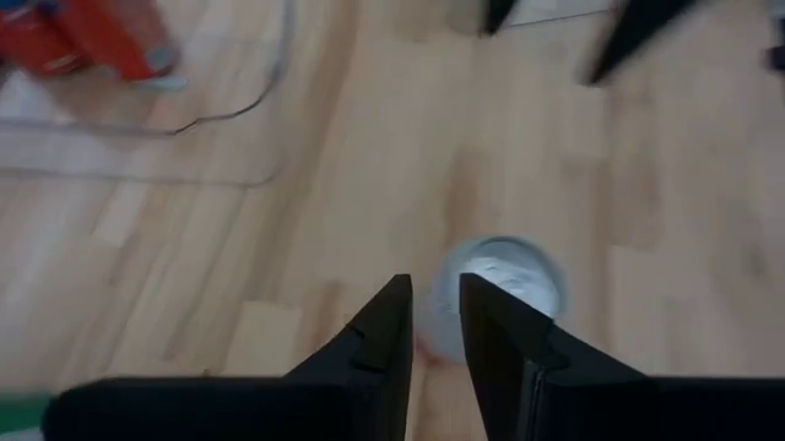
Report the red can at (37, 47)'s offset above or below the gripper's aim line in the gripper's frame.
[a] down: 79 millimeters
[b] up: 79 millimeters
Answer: [b] up: 79 millimeters
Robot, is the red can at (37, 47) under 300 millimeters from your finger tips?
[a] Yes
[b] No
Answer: [b] No
